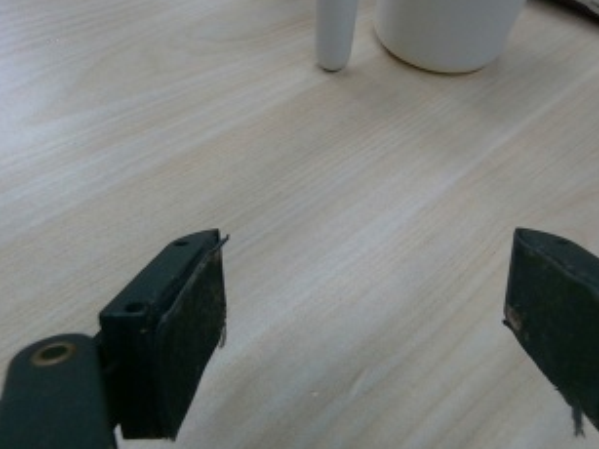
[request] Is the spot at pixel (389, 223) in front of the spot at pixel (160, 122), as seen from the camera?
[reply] Yes.
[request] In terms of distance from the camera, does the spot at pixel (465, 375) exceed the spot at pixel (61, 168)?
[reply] No.
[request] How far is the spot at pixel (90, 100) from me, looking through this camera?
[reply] I'd estimate 19.2 centimetres.
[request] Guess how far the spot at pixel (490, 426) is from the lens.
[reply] The spot at pixel (490, 426) sits about 11.8 centimetres away.
